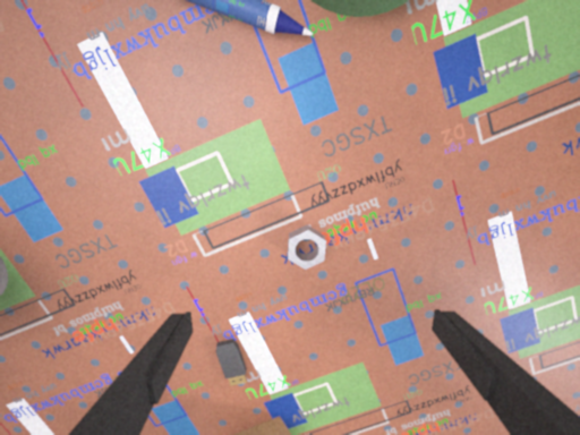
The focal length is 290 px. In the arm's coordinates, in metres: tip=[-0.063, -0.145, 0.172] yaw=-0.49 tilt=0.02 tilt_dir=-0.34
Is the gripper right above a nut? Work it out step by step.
Nut: pixel (310, 256)
Going straight down, the gripper lands at: (300, 245)
Gap right in the image: about 0.008 m
Gap up in the image: about -0.006 m
Image right, in the arm's axes = (cos(yaw), sin(yaw)) = (cos(-0.49), sin(-0.49)) = (0.882, -0.471)
Image up, in the arm's axes = (-sin(yaw), cos(yaw)) = (0.471, 0.882)
Move = gap right * image right + gap up * image up = 0.008 * (0.882, -0.471) + (-0.006) * (0.471, 0.882) = (0.004, -0.009) m
Goal = tip + move = (-0.063, -0.145) + (0.004, -0.009) = (-0.059, -0.154) m
Length of the move = sqrt(0.004^2 + (-0.009)^2) = 0.010 m
Lined up (within 0.02 m)? 0.010 < 0.02, so yes
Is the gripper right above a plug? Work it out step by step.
Plug: pixel (231, 361)
Going straight down, the gripper lands at: (300, 245)
Gap right in the image: about -0.056 m
Gap up in the image: about -0.097 m
Image right, in the arm's axes = (cos(yaw), sin(yaw)) = (cos(-0.49), sin(-0.49)) = (0.882, -0.471)
Image up, in the arm's axes = (-sin(yaw), cos(yaw)) = (0.471, 0.882)
Move = gap right * image right + gap up * image up = -0.056 * (0.882, -0.471) + (-0.097) * (0.471, 0.882) = (-0.095, -0.059) m
Goal = tip + move = (-0.063, -0.145) + (-0.095, -0.059) = (-0.158, -0.204) m
Length of the move = sqrt((-0.095)^2 + (-0.059)^2) = 0.112 m
Lined up (within 0.02 m)? 0.112 >= 0.02, so no
